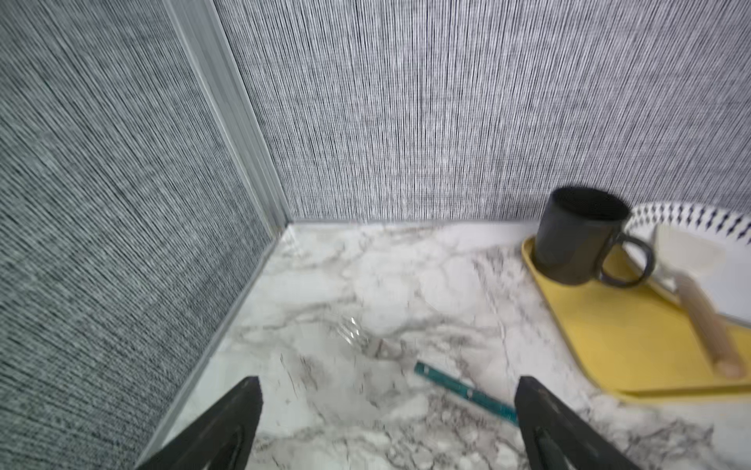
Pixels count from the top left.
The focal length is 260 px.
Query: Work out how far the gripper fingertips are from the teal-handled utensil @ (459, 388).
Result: About 195 mm straight-line.
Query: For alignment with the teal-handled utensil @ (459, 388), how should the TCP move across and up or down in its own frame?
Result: The gripper should go 73 mm to the right and 147 mm down.
